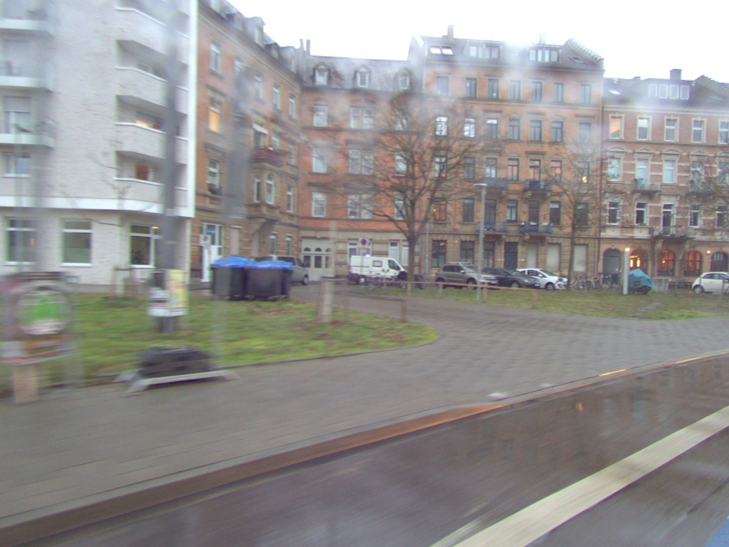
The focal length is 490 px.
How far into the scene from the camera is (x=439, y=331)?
35.3 ft

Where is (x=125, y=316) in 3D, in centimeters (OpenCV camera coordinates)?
(-556, 97, 1123)

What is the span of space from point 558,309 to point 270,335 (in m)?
10.8

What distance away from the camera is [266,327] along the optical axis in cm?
1052

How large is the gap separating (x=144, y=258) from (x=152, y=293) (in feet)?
79.4

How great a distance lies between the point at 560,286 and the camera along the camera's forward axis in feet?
97.5

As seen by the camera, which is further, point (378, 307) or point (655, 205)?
point (655, 205)

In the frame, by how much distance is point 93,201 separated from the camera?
2482cm

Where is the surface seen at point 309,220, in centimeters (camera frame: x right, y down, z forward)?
(-468, -427, 4083)

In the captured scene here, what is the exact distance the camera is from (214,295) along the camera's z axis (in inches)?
792

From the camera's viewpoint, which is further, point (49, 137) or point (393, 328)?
point (393, 328)

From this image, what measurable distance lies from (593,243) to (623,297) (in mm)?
20694

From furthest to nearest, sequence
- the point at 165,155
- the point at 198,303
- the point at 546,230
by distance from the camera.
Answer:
the point at 546,230 > the point at 198,303 > the point at 165,155

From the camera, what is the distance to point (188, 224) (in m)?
28.4

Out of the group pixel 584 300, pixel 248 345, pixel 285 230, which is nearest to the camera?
pixel 248 345

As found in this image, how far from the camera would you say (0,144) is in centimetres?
2452

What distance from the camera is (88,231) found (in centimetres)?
2556

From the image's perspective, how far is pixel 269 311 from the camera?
1350cm

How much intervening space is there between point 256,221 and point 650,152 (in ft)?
115

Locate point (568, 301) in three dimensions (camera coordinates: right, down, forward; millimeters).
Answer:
(8662, 1138, 20998)

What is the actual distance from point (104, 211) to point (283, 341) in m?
21.1

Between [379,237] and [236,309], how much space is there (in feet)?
92.3

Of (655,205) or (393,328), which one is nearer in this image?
(393,328)
